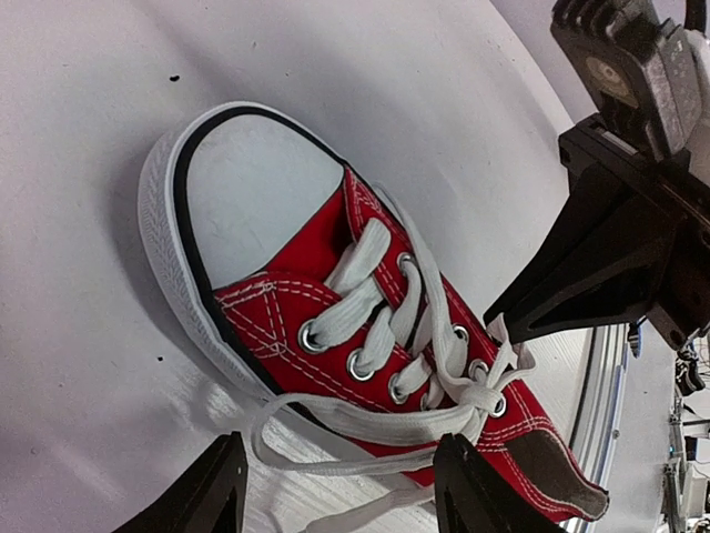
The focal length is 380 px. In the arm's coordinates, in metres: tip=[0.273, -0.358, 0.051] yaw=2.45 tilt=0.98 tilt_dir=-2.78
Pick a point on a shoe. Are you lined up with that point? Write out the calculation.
Shoe: at (304, 282)
Where the gripper would land if lowered vertically: (272, 435)
Error right in the picture ≈ -0.013 m, after correcting for the viewing angle (in raw pixels, the point is right of the landing spot)
Error up in the picture ≈ 0.046 m
Picture right, in the arm's axes = (cos(yaw), sin(yaw)) = (cos(2.45), sin(2.45)) = (-0.770, 0.638)
Picture up, in the arm's axes = (-sin(yaw), cos(yaw)) = (-0.638, -0.770)
Move = error right × picture right + error up × picture up = -0.013 × (-0.770, 0.638) + 0.046 × (-0.638, -0.770) = (-0.019, -0.044) m
Goal = tip + move = (0.273, -0.358) + (-0.019, -0.044) = (0.254, -0.402) m
Length of the move = √((-0.019)² + (-0.044)²) = 0.048 m
Lined up (within 0.02 m)? 0.048 ≥ 0.02, so no
